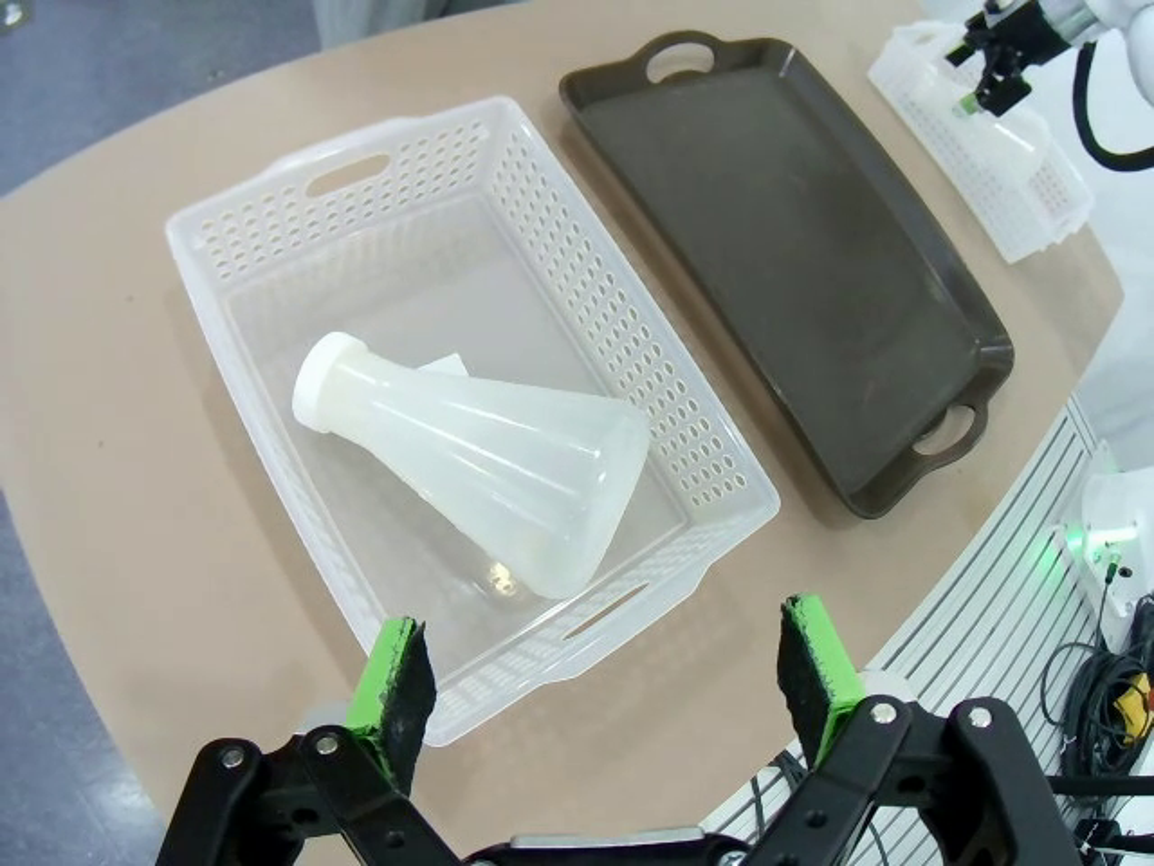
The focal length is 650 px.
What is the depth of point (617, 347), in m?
0.378
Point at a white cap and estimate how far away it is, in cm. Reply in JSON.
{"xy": [334, 343], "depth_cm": 30.8}
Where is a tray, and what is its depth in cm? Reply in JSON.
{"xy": [839, 284], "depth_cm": 48.6}
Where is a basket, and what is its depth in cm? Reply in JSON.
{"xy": [458, 244], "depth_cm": 39.8}
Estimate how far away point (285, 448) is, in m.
0.333
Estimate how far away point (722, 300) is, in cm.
44.3
